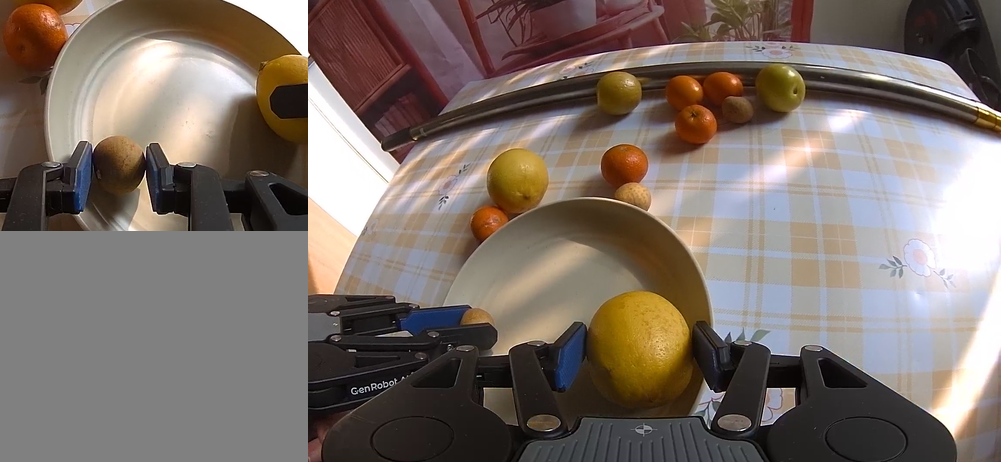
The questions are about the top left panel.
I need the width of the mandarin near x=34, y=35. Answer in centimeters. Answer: 3.5
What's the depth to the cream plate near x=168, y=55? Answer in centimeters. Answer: 22.9
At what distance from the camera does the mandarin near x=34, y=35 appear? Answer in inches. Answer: 7.1
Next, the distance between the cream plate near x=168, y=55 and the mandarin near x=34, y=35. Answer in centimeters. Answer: 9.5
